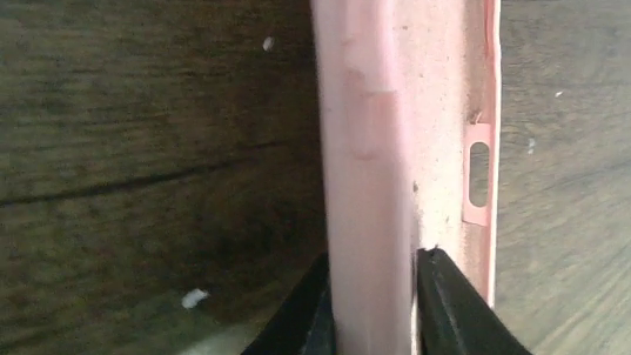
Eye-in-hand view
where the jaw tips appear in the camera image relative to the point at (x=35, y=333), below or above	Above
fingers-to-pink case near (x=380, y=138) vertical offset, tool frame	Up 4.1 centimetres
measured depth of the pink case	6.4 centimetres
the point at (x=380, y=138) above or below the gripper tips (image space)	Above
